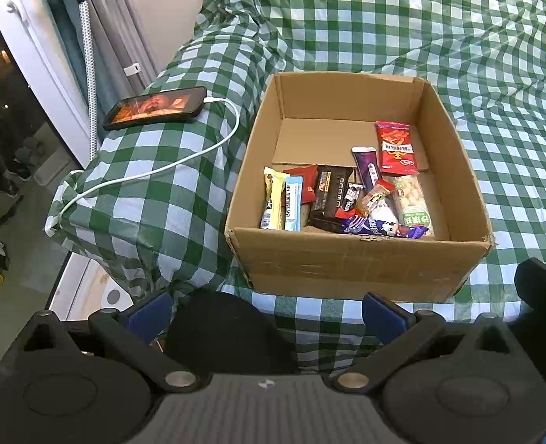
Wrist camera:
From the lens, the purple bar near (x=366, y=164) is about 43.8 cm away.
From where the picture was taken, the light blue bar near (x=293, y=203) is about 40.0 cm away.
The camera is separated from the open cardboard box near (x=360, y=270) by 30.2 cm.
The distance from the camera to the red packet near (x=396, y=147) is 45.7 cm.
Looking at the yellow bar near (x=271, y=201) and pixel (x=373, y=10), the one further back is pixel (x=373, y=10).
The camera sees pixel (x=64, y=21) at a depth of 54.2 cm.
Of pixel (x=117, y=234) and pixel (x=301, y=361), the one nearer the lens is pixel (x=117, y=234).
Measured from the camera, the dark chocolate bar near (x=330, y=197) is 40.4 cm away.
